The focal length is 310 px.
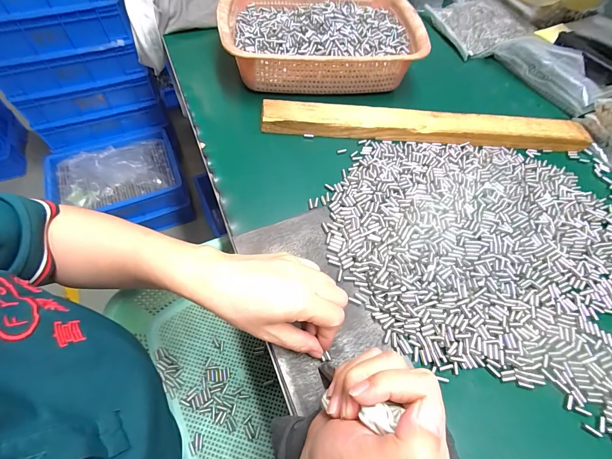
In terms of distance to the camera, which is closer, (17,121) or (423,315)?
(423,315)

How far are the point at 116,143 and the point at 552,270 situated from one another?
120.7 centimetres

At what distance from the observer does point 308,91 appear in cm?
44.8

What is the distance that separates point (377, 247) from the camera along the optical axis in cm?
32.0

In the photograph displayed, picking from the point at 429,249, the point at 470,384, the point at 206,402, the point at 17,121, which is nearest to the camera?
the point at 470,384

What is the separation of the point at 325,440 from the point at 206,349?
0.899ft

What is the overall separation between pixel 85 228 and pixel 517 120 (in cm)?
52.7

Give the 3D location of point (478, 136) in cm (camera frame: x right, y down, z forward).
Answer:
(23.1, -12.5, 41.5)

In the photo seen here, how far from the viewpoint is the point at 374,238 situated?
0.326 meters

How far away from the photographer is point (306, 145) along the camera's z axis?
42.3 cm

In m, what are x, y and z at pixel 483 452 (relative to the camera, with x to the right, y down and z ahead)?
(0.139, 0.175, 0.243)

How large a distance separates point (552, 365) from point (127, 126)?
123.5 centimetres

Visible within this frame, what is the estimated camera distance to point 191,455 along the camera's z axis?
1.136 feet

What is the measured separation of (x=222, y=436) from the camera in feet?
1.178

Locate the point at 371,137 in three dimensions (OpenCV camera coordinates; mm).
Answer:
(88, -123, 417)

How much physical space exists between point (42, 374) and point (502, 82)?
69.4 centimetres

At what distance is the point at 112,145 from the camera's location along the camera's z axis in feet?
3.449

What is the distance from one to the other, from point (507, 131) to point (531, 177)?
0.228 ft

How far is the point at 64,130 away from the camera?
0.975m

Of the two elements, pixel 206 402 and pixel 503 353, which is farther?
pixel 206 402

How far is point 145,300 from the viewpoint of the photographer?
0.391 metres

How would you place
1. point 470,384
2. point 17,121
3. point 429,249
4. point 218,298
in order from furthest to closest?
point 17,121, point 429,249, point 470,384, point 218,298

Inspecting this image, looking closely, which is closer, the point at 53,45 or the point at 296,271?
the point at 296,271
